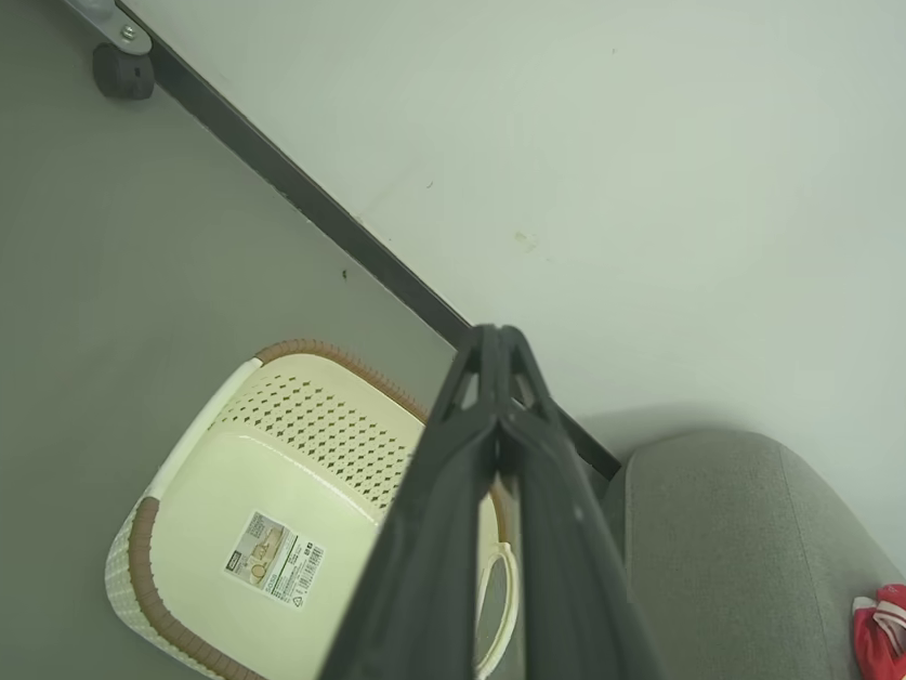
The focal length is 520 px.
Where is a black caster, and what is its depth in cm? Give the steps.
Location: (125, 79)
Edge pixels: (92, 72), (153, 72)
Apparent size = 153 − 92 = 61 px
Physical size ≈ 6.4 cm
Depth = focal length × physical size / apparent size = 520 × 6.4 / 61 = 54.6 cm
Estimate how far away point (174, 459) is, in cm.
30.9
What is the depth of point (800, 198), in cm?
55.6
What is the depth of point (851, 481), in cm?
80.5
